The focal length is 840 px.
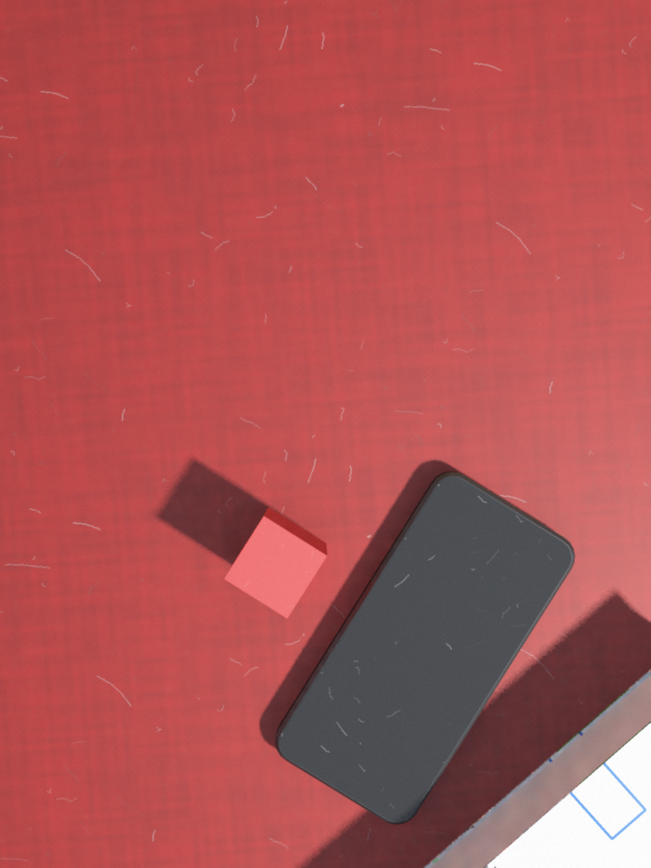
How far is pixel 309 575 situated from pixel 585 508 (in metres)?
0.123

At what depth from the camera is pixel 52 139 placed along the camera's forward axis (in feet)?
1.153

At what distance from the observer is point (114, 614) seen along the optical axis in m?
0.358

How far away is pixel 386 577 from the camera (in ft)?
1.147

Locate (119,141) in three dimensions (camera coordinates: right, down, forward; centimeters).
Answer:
(-8.7, -12.3, 35.2)

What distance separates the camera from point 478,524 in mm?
349

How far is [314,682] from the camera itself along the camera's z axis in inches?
13.82

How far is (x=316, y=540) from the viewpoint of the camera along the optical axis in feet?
1.145

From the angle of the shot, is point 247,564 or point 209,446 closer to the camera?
point 247,564

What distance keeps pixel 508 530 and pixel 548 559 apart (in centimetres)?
2.1

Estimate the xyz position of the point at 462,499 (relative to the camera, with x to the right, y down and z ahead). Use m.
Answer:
(0.057, 0.027, 0.348)

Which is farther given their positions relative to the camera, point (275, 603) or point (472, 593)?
point (472, 593)

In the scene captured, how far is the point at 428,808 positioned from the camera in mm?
361

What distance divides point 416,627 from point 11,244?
23.5 cm

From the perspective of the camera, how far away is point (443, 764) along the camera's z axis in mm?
352

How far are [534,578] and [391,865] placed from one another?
0.140 metres

